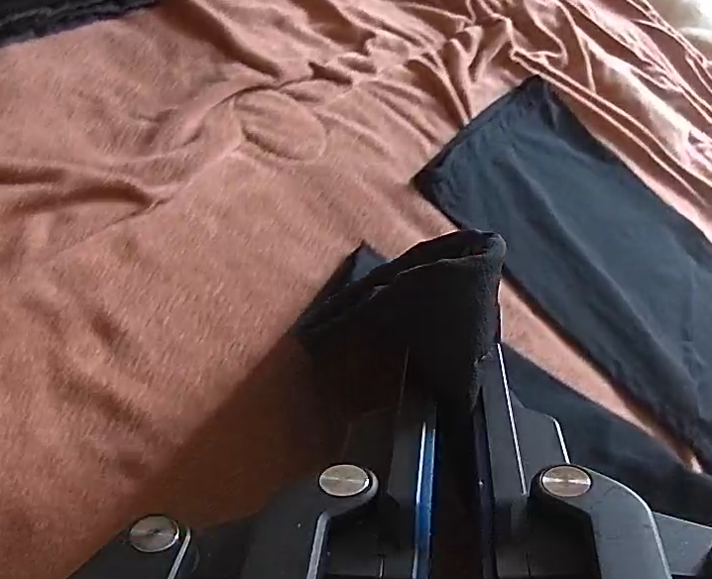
Operator: The spot at pixel (189, 365) is less than 40 centimetres from camera, true? Reply YES or NO.
Robot: YES
Operator: Depth order question: does the spot at pixel (401, 573) come after the spot at pixel (392, 117) going away from the camera? Reply YES or NO.
Robot: NO
Operator: Depth reading at the spot at pixel (269, 241)? Write numbers in words.
Robot: Twenty-seven centimetres
Operator: Check: the spot at pixel (519, 252) nearer than 75 centimetres to camera? Reply YES or NO.
Robot: YES
Operator: What's the camera depth reading for the spot at pixel (86, 536)? Write numbers in words.
Robot: Seventeen centimetres
Operator: I'm checking: the spot at pixel (204, 494) further than 10 centimetres from the camera? Reply YES or NO.
Robot: YES
Operator: What's the spatial distance between the spot at pixel (269, 241) and the spot at pixel (86, 536)? Write numbers in words.
Robot: Fifteen centimetres
